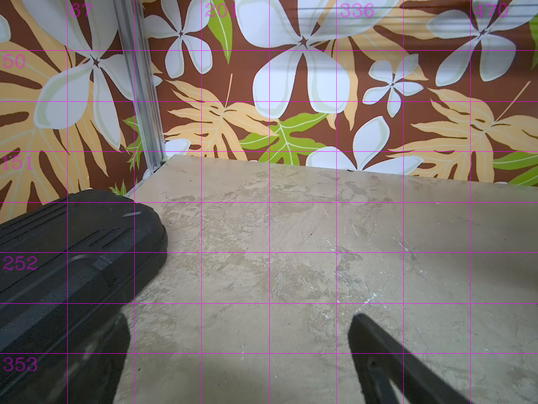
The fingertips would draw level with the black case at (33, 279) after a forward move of 0.067 m.
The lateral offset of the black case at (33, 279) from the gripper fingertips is 0.159 m to the left.
